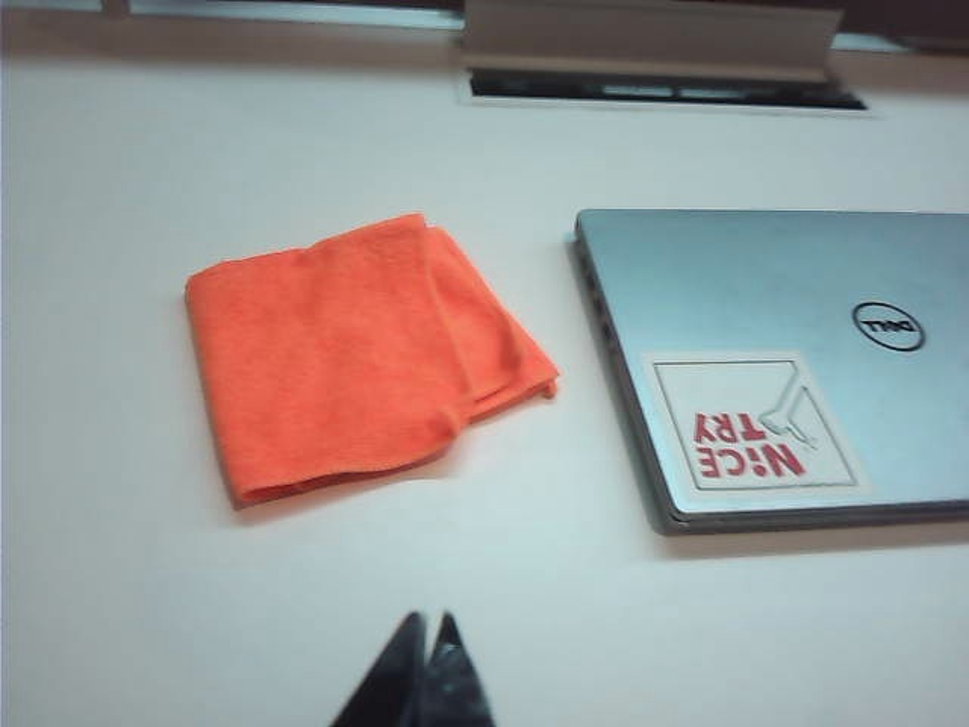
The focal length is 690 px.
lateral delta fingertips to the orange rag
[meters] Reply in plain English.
The TCP must translate sideways to align with the orange rag, by 0.07 meters to the left.

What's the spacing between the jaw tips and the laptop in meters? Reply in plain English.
The gap between the jaw tips and the laptop is about 0.32 meters.

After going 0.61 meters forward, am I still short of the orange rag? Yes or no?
no

